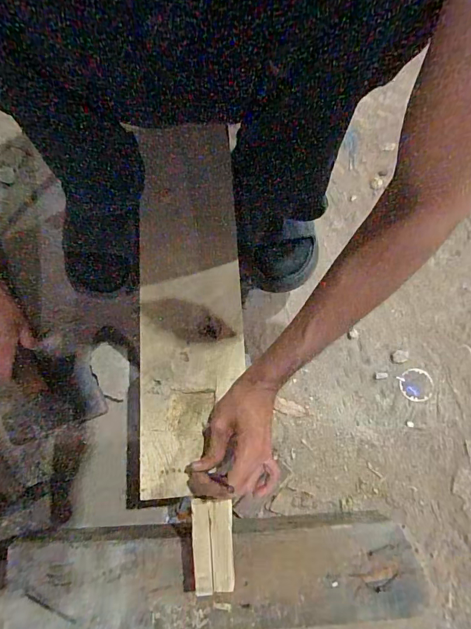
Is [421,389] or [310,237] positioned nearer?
[310,237]

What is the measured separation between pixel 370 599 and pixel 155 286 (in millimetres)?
476

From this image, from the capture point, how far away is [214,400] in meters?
0.490

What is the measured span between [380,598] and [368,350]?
0.348 meters

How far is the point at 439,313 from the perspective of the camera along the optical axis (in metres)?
0.692

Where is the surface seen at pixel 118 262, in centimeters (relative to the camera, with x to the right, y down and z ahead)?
(-16.3, -7.0, 53.4)

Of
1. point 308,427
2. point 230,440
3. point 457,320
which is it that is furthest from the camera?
point 457,320

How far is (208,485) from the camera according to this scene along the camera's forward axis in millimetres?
414

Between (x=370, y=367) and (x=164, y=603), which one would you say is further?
(x=370, y=367)

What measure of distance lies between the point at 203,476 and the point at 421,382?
41.1 centimetres

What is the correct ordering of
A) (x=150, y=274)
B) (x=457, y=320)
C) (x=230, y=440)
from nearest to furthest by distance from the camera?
(x=230, y=440) < (x=150, y=274) < (x=457, y=320)

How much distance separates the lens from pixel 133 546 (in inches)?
18.31

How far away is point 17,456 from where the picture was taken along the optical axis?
21.60 inches

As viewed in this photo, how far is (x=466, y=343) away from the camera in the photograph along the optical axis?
68.0cm

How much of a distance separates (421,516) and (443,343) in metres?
0.279

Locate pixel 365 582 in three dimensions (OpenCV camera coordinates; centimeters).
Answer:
(16.2, 33.7, 47.6)

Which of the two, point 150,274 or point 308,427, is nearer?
point 150,274

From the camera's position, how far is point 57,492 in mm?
540

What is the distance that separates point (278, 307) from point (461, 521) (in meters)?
0.423

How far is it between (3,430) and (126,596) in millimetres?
294

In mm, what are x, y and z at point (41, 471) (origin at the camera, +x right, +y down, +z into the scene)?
(-287, 233, 546)

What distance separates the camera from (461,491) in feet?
1.946

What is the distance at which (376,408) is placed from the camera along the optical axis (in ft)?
2.072
